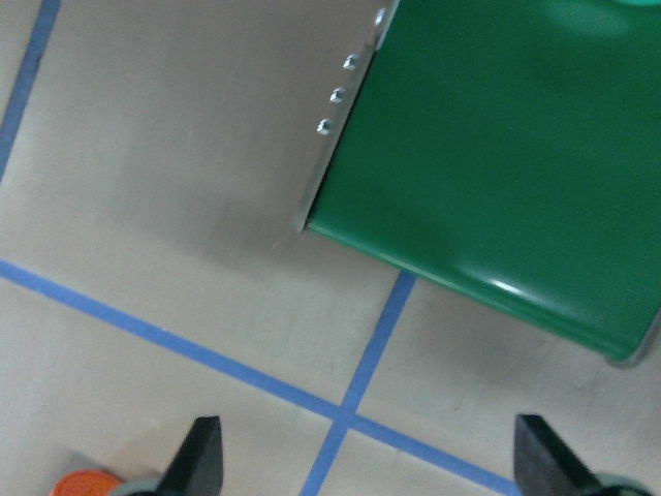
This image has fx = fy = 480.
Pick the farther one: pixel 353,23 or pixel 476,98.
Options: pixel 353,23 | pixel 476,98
pixel 353,23
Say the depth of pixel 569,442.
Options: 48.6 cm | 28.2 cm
28.2 cm
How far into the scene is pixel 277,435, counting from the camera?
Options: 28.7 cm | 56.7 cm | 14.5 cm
28.7 cm
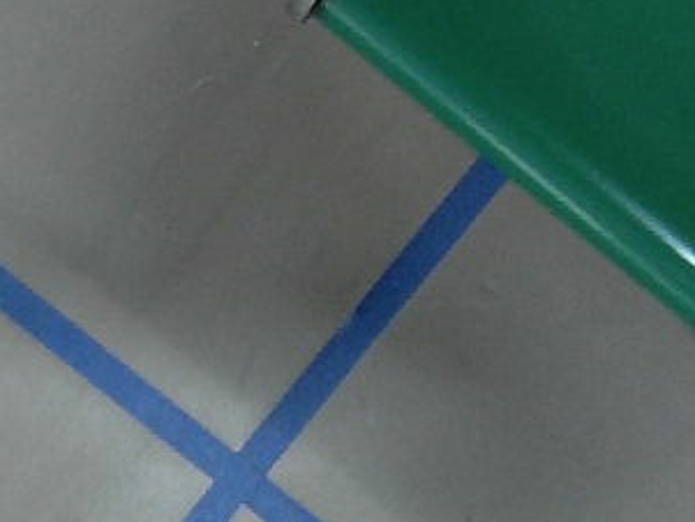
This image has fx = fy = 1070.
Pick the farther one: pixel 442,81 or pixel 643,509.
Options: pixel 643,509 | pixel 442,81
pixel 643,509
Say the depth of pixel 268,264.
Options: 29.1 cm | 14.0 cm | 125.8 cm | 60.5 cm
29.1 cm
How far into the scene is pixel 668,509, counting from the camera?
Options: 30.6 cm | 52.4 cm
30.6 cm
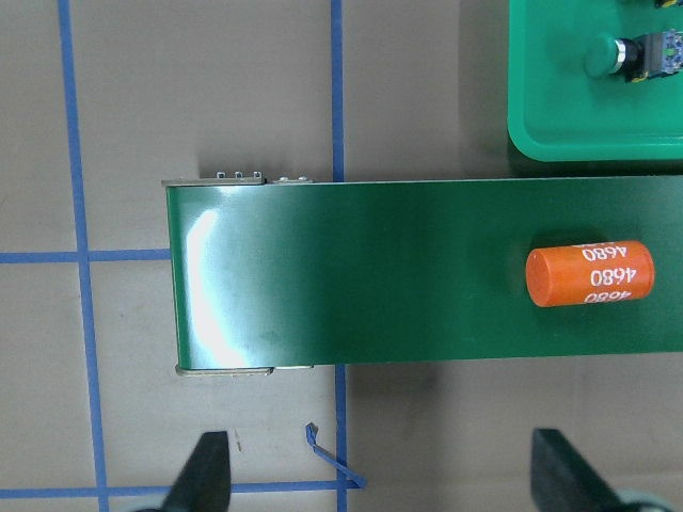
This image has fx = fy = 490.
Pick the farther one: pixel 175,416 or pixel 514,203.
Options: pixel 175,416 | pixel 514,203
pixel 175,416
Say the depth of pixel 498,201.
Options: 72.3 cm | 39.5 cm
39.5 cm
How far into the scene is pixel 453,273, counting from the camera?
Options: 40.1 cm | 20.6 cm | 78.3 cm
40.1 cm
